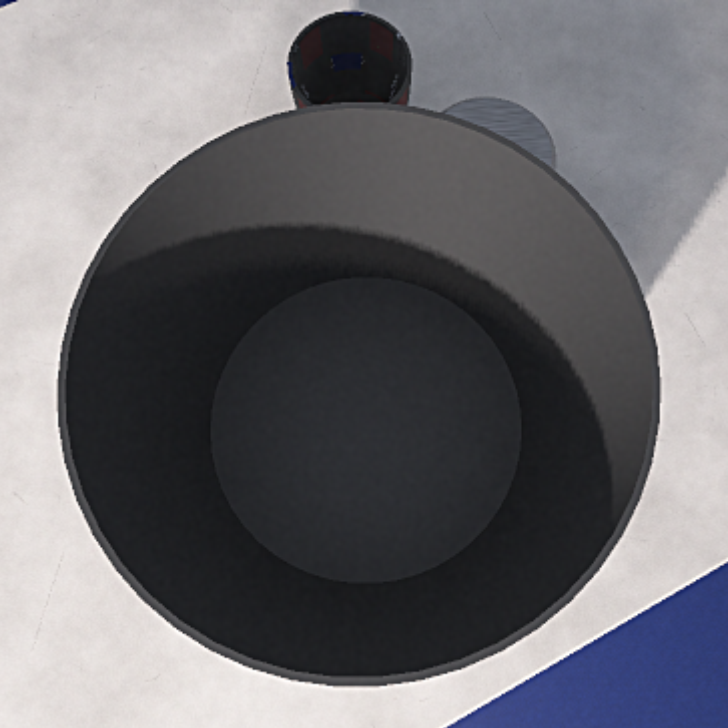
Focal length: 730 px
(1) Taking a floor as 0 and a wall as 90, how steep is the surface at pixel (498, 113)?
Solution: 1 degree
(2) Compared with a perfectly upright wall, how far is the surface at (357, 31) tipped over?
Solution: 1 degree
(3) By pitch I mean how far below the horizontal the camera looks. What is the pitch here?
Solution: 74 degrees
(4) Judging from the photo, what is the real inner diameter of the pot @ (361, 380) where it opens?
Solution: 252 mm
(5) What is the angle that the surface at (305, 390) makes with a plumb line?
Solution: 90 degrees
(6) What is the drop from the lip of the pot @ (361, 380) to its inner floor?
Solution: 128 mm
